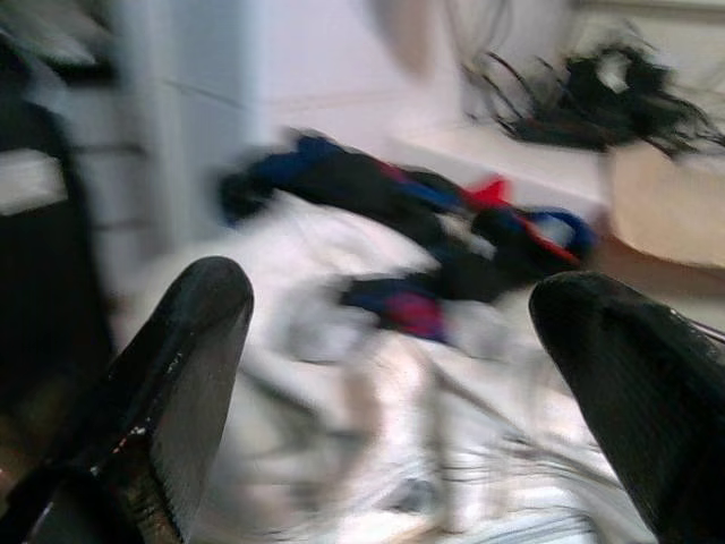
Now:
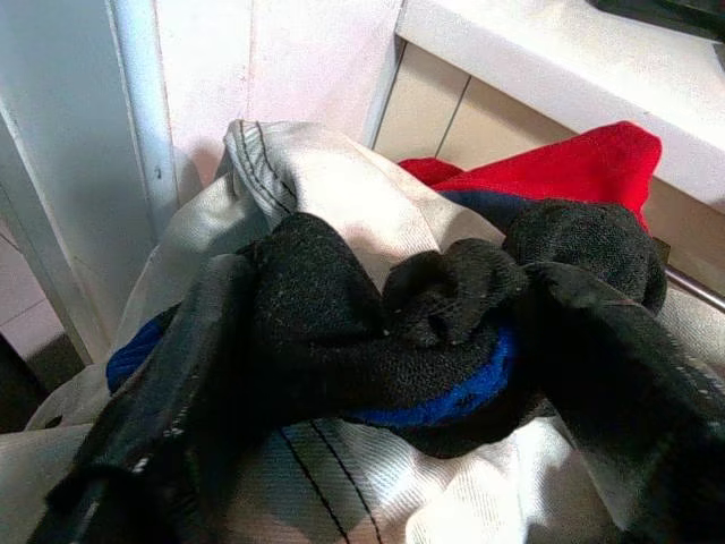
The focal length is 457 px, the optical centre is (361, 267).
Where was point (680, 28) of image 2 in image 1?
[566, 148]
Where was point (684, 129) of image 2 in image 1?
[538, 182]
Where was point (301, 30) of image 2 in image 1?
hidden
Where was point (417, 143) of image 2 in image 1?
hidden
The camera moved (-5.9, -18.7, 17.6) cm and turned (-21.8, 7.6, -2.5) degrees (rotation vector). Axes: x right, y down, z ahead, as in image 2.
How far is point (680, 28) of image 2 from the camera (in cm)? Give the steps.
Match in image 1: (566, 148)
Lens distortion: small
Without the rotation = (566, 148) rotated by (21.8, -7.6, 2.5) degrees = (537, -46)
Shift in x = 537 − 680 = -143 px
Pixels from centre = 537 − 361 = 176 px
Depth = (focal length × move right − pixels from centre × move ahead) ÷ shift = (457 × (-5.9) − 176 × 17.6) ÷ (-143) = (-2696.3 − 3097.6) ÷ (-143) = -5793.9 ÷ (-143) = 40.5 cm
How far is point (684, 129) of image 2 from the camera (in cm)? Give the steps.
Match in image 1: (538, 182)
Lens distortion: small
Without the rotation = (538, 182) rotated by (21.8, -7.6, 2.5) degrees = (500, -5)
Shift in x = 500 − 684 = -184 px
Pixels from centre = 500 − 361 = 139 px
Depth = (focal length × move right − pixels from centre × move ahead) ÷ shift = (457 × (-5.9) − 139 × 17.6) ÷ (-184) = (-2696.3 − 2446.4) ÷ (-184) = -5142.7 ÷ (-184) = 27.9 cm
